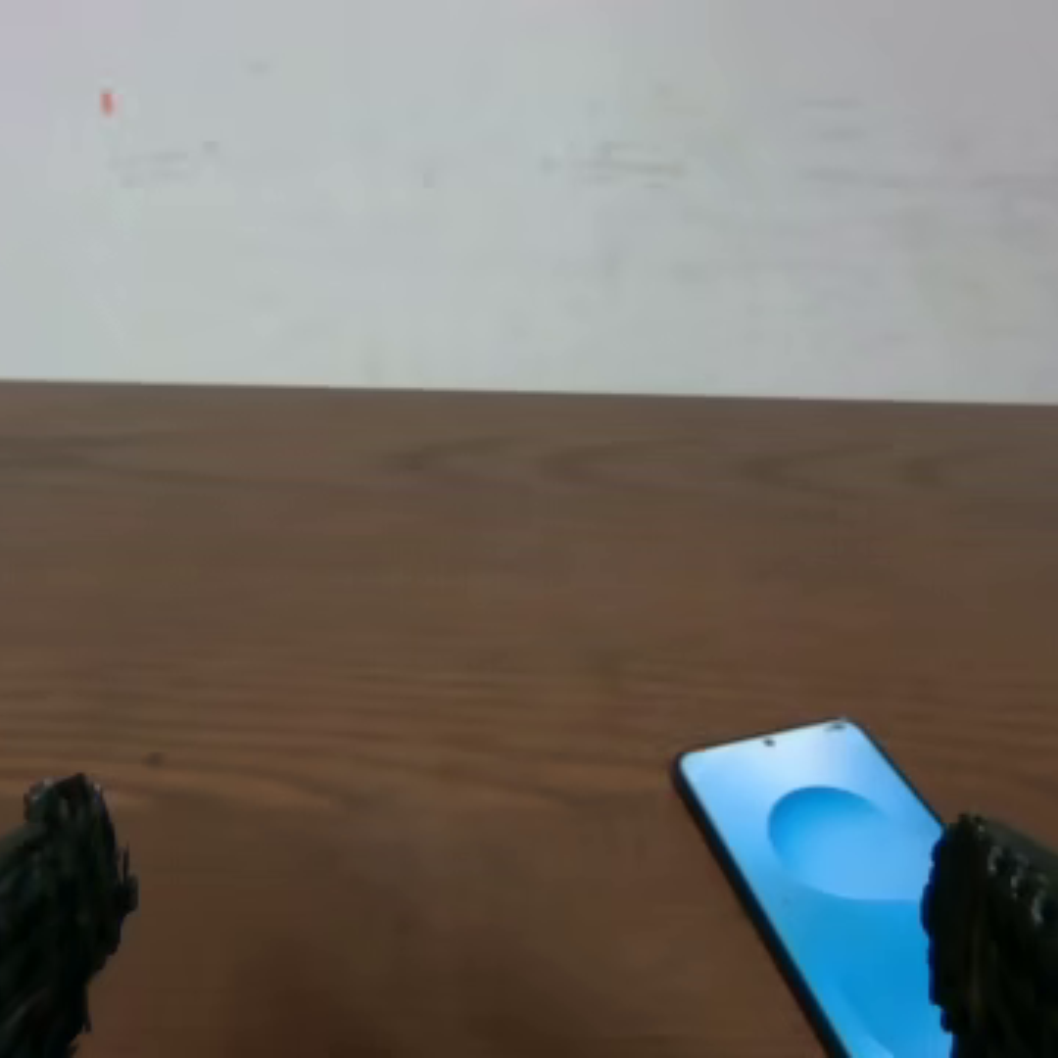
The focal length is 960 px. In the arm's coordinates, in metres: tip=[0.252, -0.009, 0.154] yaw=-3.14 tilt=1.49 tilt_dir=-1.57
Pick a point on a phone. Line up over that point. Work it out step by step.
Phone: pixel (836, 900)
Where the gripper would land: below the picture
Gap right in the picture: about 0.101 m
Gap up in the picture: about 0.124 m
Picture right, in the arm's axes = (cos(yaw), sin(yaw)) = (cos(-3.14), sin(-3.14)) = (-1.000, -0.002)
Picture up, in the arm's axes = (-sin(yaw), cos(yaw)) = (0.002, -1.000)
Move = gap right * picture right + gap up * picture up = 0.101 * (-1.000, -0.002) + 0.124 * (0.002, -1.000) = (-0.101, -0.124) m
New position = tip + move = (0.252, -0.009) + (-0.101, -0.124) = (0.151, -0.133) m
Distance to move = sqrt((-0.101)^2 + (-0.124)^2) = 0.160 m
Lined up before the move (within 0.02 m)? 0.160 >= 0.02, so no
